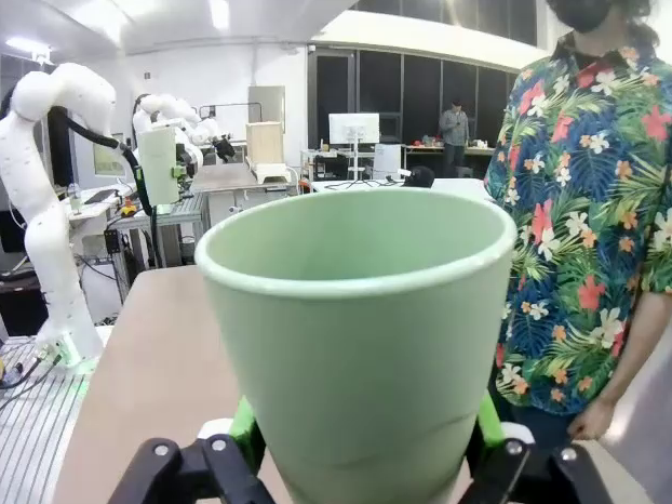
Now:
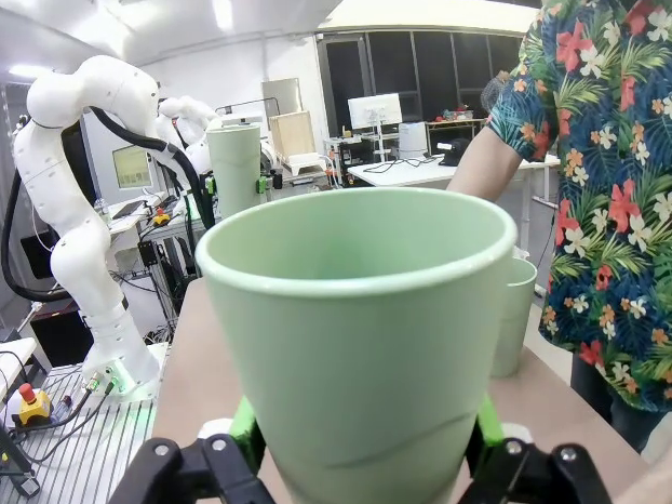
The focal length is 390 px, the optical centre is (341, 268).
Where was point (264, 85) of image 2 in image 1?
[250, 90]
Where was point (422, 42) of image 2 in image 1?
[412, 66]
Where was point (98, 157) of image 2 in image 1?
[79, 143]
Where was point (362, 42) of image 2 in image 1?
[352, 59]
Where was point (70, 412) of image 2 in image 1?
[20, 377]
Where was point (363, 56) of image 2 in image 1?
[351, 73]
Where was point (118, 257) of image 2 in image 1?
[84, 242]
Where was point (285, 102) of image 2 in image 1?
[269, 108]
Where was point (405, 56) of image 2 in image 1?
[393, 78]
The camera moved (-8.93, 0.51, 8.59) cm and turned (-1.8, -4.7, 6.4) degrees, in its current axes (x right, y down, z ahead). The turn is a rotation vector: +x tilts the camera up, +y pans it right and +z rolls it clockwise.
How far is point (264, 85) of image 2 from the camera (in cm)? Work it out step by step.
Same point in image 1: (250, 90)
Lens distortion: too large to triangulate
Depth by eye ≈ 544.0 cm
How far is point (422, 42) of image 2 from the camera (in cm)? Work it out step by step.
Same point in image 1: (412, 66)
Lens distortion: too large to triangulate
Depth by eye ≈ 558.3 cm
